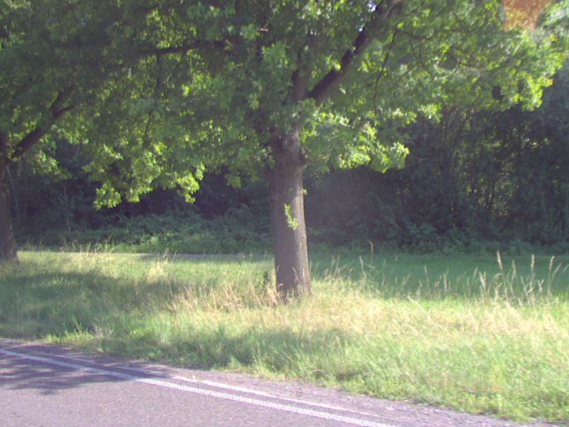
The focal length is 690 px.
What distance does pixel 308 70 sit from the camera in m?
11.2

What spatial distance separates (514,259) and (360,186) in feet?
31.5

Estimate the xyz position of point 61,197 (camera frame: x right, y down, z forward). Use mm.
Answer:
(-13079, -923, 39426)

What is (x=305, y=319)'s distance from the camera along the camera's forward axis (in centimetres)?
1077

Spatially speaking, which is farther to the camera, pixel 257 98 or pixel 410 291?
pixel 410 291

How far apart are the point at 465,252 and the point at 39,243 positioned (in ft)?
79.5

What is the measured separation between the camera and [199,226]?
37.7m

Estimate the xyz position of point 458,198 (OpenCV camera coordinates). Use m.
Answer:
(7.22, -0.62, 29.83)

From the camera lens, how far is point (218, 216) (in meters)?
43.3

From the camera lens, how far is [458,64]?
16.4m

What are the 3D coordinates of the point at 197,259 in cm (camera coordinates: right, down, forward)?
(-376, 190, 2936)

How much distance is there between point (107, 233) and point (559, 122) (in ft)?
77.0

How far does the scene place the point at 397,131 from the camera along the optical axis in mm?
15903

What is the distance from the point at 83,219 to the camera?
41.2 metres

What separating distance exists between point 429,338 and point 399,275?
40.8ft

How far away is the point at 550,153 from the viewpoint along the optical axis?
27.9 meters

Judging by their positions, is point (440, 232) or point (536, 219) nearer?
point (536, 219)

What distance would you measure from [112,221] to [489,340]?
32.9m

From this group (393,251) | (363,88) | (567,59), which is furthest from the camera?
(393,251)

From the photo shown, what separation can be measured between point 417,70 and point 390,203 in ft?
51.0

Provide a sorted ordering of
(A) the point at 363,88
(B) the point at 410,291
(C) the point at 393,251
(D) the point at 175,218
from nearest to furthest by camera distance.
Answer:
(A) the point at 363,88, (B) the point at 410,291, (C) the point at 393,251, (D) the point at 175,218

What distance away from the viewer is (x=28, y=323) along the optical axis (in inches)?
419
